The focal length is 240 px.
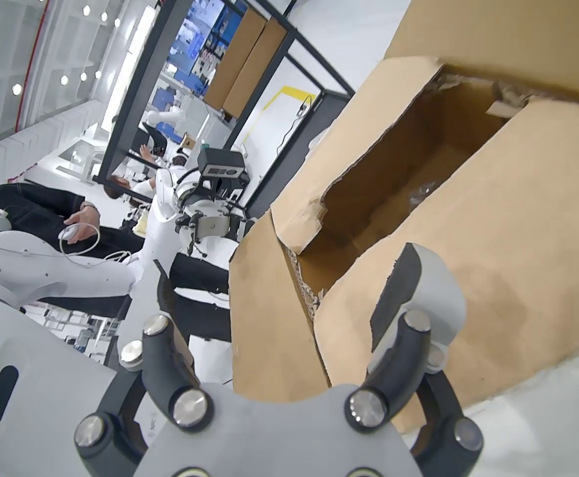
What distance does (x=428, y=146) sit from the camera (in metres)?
0.34

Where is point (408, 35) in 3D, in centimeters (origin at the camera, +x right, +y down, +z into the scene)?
(12.5, -21.3, 23.2)

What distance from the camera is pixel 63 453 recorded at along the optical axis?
0.831ft

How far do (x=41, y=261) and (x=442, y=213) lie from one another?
569 millimetres

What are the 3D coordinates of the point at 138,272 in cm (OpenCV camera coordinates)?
(-34.4, 8.0, 53.5)

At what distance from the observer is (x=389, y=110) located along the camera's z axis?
229 mm

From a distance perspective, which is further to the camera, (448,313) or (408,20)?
(408,20)

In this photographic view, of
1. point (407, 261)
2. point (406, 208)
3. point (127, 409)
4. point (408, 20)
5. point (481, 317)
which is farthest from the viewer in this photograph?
point (406, 208)

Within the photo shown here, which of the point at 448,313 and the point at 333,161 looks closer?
the point at 448,313

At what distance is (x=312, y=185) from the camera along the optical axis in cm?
29.4

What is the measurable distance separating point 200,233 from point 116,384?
329 millimetres

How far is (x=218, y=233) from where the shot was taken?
403mm

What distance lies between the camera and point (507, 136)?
0.456ft

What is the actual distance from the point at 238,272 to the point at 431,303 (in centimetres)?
31.1

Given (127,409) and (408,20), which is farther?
(408,20)

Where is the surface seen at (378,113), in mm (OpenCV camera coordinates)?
(92, -128, 240)

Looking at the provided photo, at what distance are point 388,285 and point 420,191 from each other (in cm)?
30.9

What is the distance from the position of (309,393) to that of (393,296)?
0.15 meters

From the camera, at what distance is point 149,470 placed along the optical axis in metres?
0.05

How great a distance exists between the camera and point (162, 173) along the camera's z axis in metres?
0.48

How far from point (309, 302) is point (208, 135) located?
864mm

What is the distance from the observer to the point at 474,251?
0.14 metres

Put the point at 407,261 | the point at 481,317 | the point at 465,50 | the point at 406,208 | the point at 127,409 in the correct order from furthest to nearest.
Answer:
the point at 406,208, the point at 465,50, the point at 481,317, the point at 407,261, the point at 127,409
